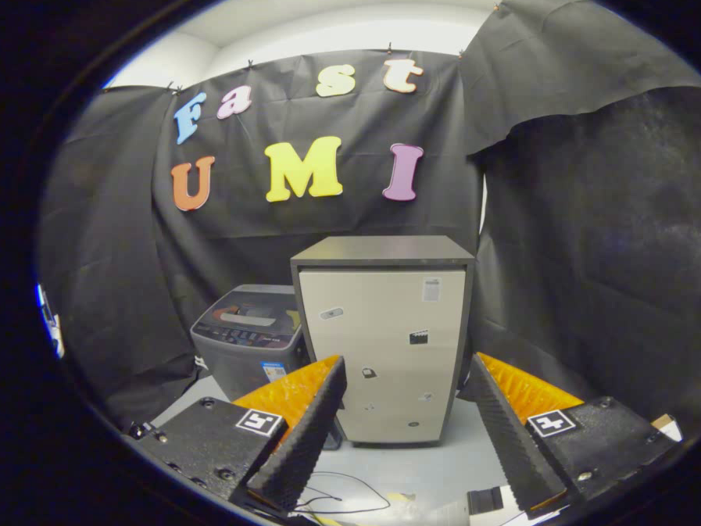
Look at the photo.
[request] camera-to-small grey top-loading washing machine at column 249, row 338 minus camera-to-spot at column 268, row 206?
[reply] -48.9 centimetres.
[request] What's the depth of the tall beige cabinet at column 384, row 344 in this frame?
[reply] 53.5 centimetres.
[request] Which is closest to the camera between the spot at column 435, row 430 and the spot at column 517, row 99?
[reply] The spot at column 517, row 99.
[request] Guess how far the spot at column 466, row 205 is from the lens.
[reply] 96.0 centimetres.
